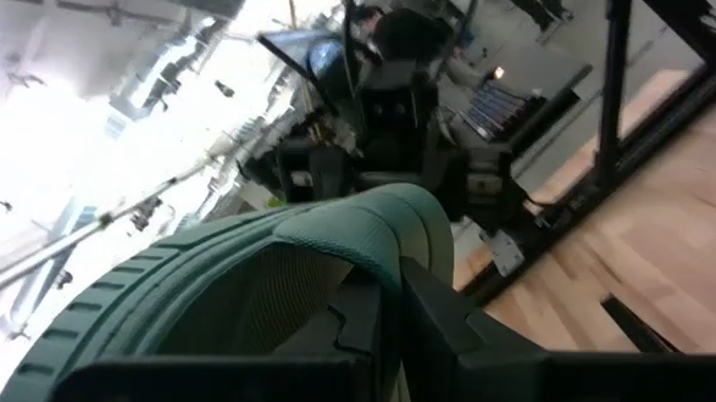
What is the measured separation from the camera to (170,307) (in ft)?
0.275

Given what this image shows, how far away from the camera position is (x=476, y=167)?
0.997 feet

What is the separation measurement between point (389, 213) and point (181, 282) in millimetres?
58

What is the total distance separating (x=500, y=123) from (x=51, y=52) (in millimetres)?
3281

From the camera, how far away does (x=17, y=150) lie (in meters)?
3.046

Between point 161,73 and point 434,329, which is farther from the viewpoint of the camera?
point 161,73

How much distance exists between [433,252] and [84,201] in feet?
14.641

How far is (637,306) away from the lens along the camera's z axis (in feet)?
1.539

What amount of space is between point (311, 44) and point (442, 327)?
1.080 m

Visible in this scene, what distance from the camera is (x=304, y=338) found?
6.2cm

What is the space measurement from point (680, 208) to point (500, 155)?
1.225 ft

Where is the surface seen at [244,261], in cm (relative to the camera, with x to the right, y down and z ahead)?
(-3.0, 1.6, 10.2)

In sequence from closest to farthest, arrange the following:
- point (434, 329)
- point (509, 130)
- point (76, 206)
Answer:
point (434, 329) < point (509, 130) < point (76, 206)

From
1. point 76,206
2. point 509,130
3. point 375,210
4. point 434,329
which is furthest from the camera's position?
point 76,206

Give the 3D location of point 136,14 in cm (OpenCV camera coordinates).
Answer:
(-188.8, -159.2, 330.3)

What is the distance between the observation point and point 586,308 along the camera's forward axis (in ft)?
1.732

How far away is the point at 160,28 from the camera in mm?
3702

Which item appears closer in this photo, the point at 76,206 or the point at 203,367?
the point at 203,367

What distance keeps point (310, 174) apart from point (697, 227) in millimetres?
469

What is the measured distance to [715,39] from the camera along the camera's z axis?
539mm

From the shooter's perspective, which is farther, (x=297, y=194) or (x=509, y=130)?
(x=509, y=130)

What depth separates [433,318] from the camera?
6.9 centimetres

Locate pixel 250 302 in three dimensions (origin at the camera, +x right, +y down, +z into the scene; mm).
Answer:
(-32, 30, 115)
